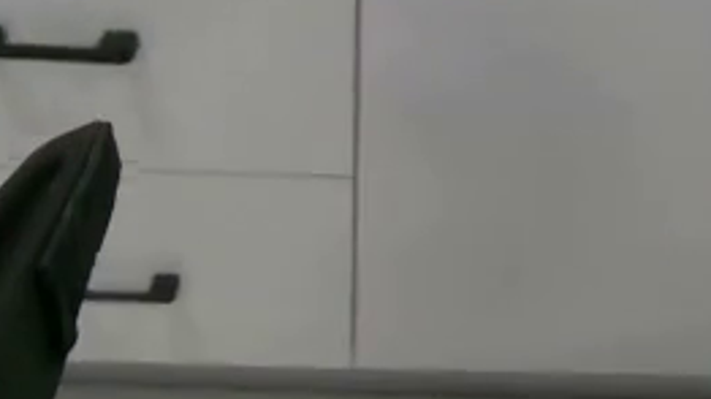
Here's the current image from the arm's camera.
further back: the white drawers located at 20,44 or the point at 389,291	point at 389,291
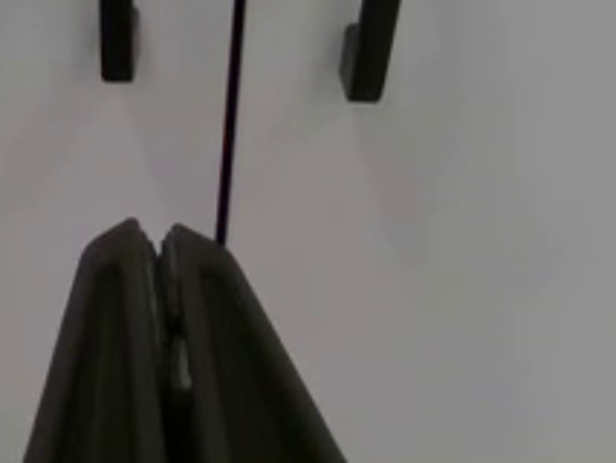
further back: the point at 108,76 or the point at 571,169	point at 571,169
